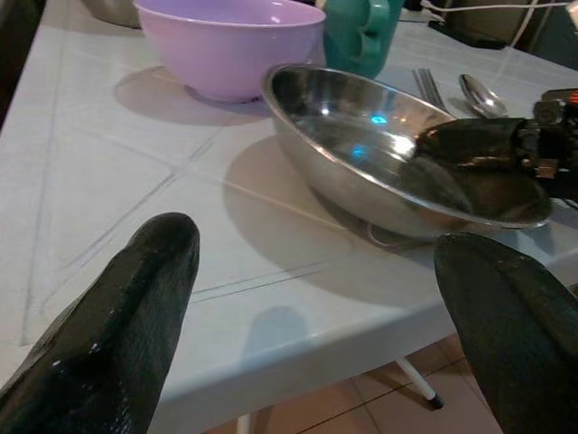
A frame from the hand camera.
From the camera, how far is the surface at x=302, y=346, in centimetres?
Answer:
13.6 cm.
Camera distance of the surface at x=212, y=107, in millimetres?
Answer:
291 mm, roughly.
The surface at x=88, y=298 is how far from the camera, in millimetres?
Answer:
63 mm or so.
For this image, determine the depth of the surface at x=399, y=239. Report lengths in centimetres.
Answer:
Estimated at 19.2 cm.
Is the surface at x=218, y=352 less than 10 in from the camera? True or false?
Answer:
true
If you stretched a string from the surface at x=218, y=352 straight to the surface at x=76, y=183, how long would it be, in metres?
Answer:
About 0.130 m.
